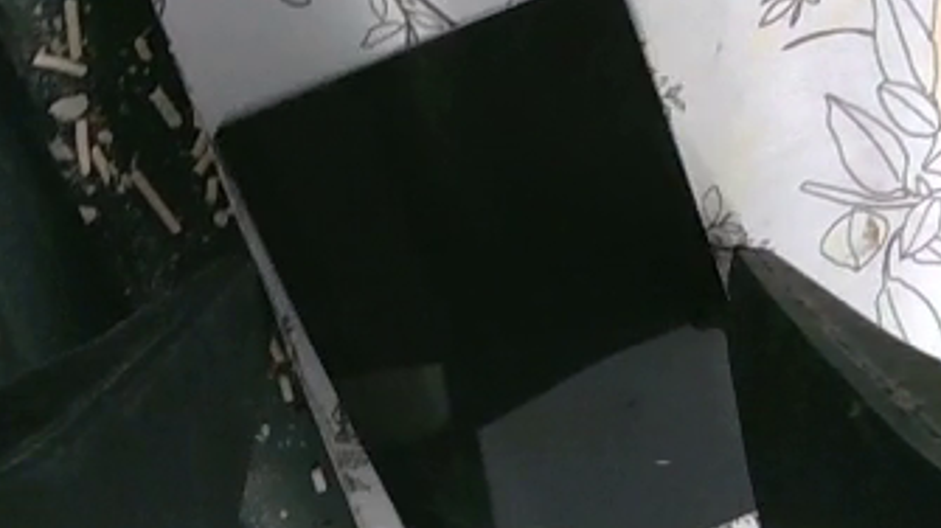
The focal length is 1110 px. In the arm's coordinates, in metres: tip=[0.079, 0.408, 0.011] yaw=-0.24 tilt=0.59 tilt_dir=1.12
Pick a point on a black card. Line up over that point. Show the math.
Black card: pixel (470, 212)
Spot straight below the gripper: (496, 278)
Error right in the picture ≈ -0.004 m
Error up in the picture ≈ 0.011 m
Picture right, in the arm's axes = (cos(yaw), sin(yaw)) = (cos(-0.24), sin(-0.24)) = (0.971, -0.238)
Picture up, in the arm's axes = (-sin(yaw), cos(yaw)) = (0.238, 0.971)
Move = error right * picture right + error up * picture up = -0.004 * (0.971, -0.238) + 0.011 * (0.238, 0.971) = (-0.001, 0.012) m
Target = tip + move = (0.079, 0.408) + (-0.001, 0.012) = (0.078, 0.420) m
Distance to move = sqrt((-0.001)^2 + 0.012^2) = 0.012 m
Already lined up (within 0.02 m)? 0.012 < 0.02, so yes
